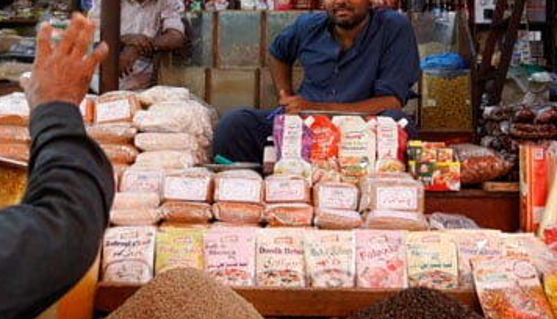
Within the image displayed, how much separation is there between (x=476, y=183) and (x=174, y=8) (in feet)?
7.72

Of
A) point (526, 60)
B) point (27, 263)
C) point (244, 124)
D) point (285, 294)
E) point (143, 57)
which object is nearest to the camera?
point (27, 263)

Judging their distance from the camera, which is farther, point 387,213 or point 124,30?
point 124,30

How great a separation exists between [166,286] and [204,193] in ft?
1.33

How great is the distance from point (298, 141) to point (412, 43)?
1.04 metres

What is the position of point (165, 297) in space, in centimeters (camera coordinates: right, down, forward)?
(-24, 29, 145)

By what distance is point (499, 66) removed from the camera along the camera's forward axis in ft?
12.6

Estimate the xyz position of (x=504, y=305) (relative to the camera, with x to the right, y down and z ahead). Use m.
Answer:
(0.50, 0.32, 1.49)

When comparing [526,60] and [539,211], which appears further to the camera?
[526,60]

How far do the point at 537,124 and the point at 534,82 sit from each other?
2.76 meters

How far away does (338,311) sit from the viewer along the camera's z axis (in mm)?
1572

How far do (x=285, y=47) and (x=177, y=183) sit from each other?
146 cm

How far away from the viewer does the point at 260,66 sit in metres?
3.93

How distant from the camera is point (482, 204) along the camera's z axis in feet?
6.74

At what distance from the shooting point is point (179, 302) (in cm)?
143

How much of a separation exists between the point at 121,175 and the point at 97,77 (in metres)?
1.25

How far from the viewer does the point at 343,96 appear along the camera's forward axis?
2856 mm

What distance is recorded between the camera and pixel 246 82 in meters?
3.84

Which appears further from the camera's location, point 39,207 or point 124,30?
point 124,30

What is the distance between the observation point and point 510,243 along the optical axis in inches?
63.8

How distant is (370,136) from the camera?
2.06 meters

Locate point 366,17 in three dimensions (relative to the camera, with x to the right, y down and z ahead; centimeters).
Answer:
(39, -62, 289)

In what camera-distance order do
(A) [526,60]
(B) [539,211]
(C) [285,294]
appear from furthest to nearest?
1. (A) [526,60]
2. (B) [539,211]
3. (C) [285,294]
